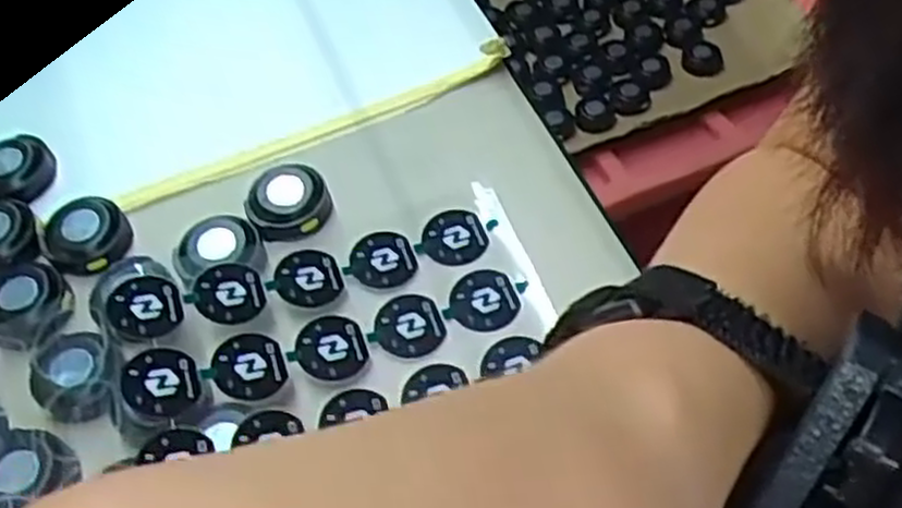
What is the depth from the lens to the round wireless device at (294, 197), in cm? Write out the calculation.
Edge pixels: (244, 202), (332, 202)
Actual size across the view ≈ 3.3 cm
Size in pixels = 332 - 244 = 88 px
Focal length ≈ 880 px
Depth = focal length · actual size / size in pixels = 880 · 3.3 / 88 = 33.0 cm
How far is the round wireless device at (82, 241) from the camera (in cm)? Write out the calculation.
Edge pixels: (43, 236), (133, 236)
Actual size across the view ≈ 3.3 cm
Size in pixels = 133 - 43 = 90 px
Depth = focal length · actual size / size in pixels = 880 · 3.3 / 90 = 32.3 cm
